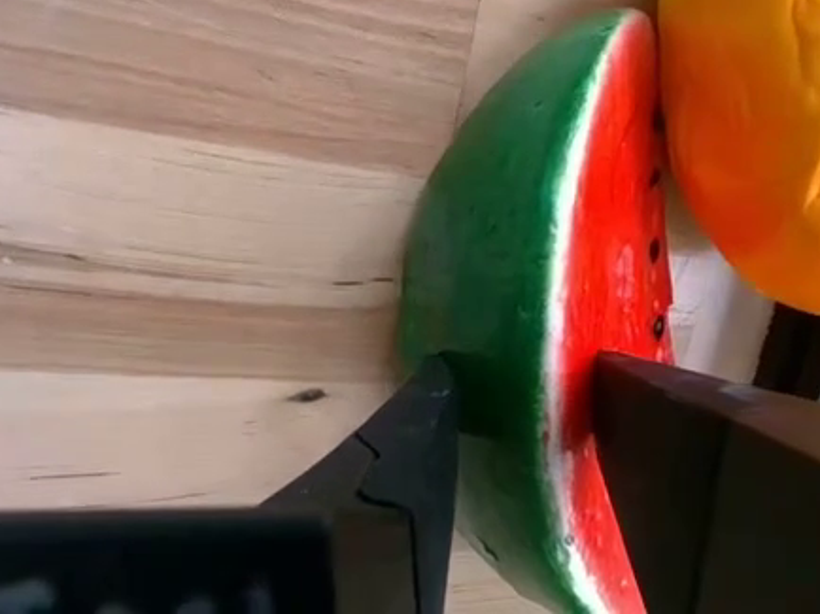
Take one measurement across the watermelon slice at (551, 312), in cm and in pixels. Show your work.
Physical size ~ 5.6 cm
Endpoints: (400, 317), (665, 310)
Apparent size = sqrt((665 - 400)**2 + (317 - 310)**2) = 265 px
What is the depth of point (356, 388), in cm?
12.9
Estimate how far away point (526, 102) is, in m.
0.106
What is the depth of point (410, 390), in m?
0.088
